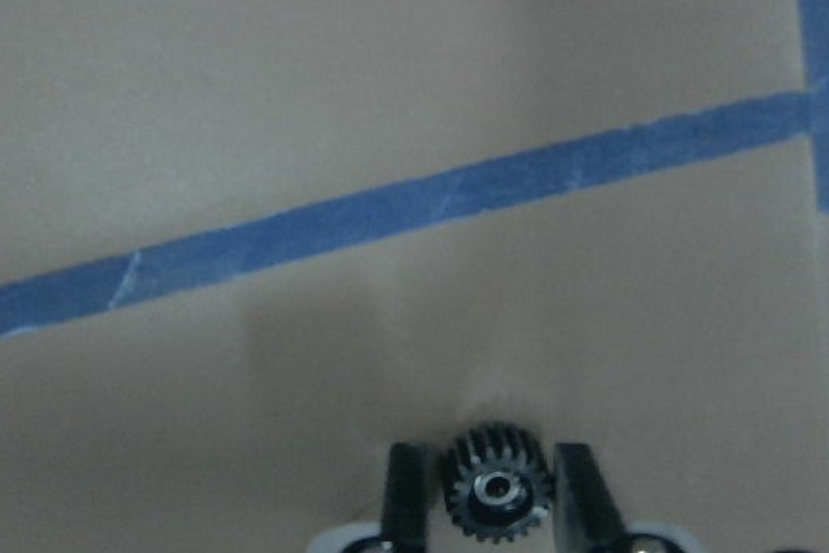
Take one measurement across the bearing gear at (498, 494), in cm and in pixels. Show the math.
Real size ~ 2.3 cm
Opposite edges: (491, 423), (503, 538)
Size in the image = sqrt((503 - 491)**2 + (538 - 423)**2) = 116 px
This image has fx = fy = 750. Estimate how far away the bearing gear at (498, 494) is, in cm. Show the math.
Distance from the camera = focal length * real size / size in the image = 750 * 2.3 / 116 = 14.9 cm
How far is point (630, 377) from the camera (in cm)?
15.7
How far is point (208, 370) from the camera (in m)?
0.149
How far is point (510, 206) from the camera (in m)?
0.146
